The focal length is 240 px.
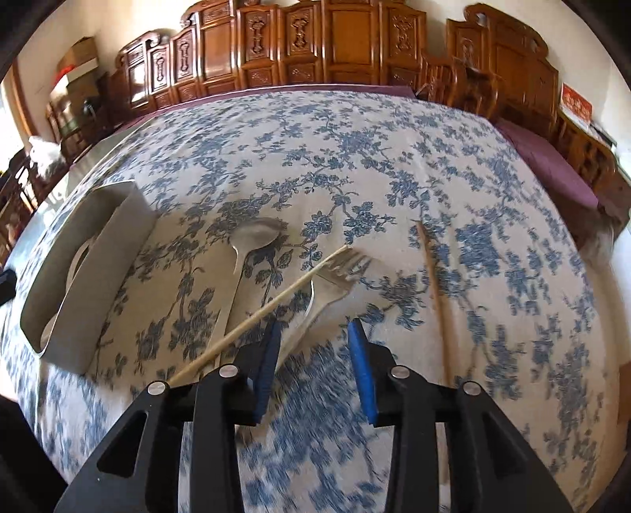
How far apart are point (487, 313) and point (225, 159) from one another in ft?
1.11

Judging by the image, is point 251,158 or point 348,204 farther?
point 251,158

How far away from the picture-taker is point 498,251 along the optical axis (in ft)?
0.60

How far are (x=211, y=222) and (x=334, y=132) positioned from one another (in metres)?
0.23

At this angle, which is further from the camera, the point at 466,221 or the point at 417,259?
the point at 466,221

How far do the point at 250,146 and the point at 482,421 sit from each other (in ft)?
1.22

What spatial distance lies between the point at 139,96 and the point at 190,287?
1849 millimetres

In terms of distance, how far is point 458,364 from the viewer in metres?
0.13

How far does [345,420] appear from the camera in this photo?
0.12 meters

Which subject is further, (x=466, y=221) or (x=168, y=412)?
(x=466, y=221)

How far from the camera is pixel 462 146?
30.4 cm

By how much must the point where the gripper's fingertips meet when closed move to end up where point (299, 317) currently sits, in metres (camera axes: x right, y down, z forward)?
(-0.011, -0.002, 0.034)

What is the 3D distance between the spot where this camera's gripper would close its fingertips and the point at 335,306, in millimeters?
41

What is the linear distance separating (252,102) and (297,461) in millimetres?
619

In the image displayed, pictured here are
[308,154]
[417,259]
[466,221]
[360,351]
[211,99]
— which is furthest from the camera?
[211,99]

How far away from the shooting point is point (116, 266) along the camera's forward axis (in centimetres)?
17.8

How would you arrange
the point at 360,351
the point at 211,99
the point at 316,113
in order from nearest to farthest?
1. the point at 360,351
2. the point at 316,113
3. the point at 211,99

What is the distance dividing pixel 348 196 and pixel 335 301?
4.51 inches

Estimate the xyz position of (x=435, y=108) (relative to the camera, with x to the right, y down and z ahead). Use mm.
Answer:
(276, -360, 416)

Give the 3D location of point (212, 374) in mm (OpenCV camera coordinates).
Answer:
(-36, 38, 75)

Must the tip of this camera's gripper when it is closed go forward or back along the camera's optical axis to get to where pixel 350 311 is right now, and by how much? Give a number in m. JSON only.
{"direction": "forward", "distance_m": 0.034}

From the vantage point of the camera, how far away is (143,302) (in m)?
0.17

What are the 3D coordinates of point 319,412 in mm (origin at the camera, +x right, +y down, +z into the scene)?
(3, 87, 126)

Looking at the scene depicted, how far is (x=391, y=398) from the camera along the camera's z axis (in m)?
0.07

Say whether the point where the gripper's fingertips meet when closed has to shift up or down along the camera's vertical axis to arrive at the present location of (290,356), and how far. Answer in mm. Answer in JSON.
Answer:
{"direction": "down", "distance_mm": 21}

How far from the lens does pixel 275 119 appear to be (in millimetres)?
371

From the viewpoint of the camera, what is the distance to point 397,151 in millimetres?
284
